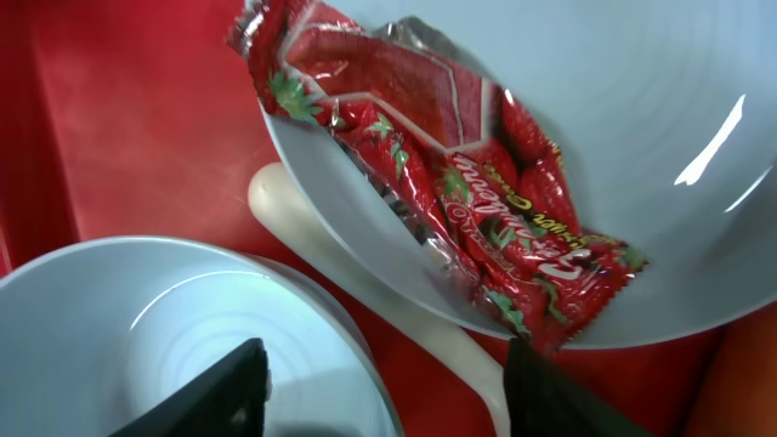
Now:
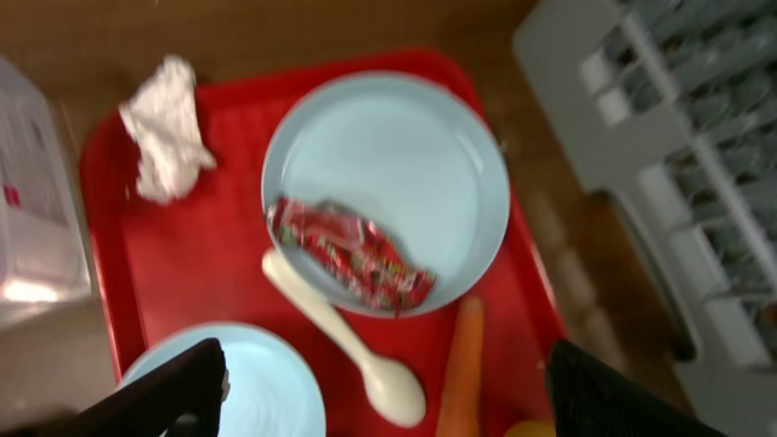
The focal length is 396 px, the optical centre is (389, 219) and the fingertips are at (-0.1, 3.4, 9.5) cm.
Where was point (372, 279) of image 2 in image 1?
[483, 236]
